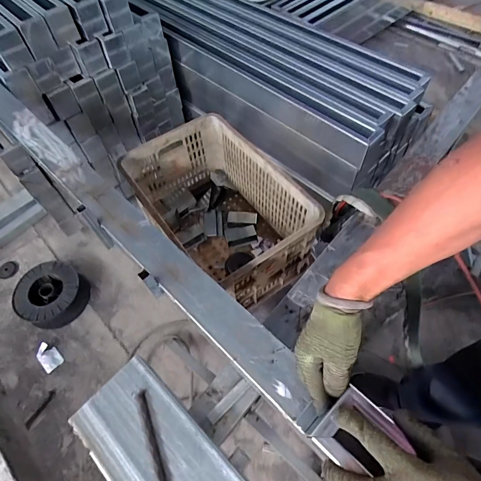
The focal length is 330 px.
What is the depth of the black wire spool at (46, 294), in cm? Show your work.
Opposite edges: (12, 294), (90, 294)
Physical span ~ 32.4 cm
Apparent span = 90 - 12 = 78 px
Depth = focal length * physical span / apparent span = 330 * 32.4 / 78 = 137.1 cm
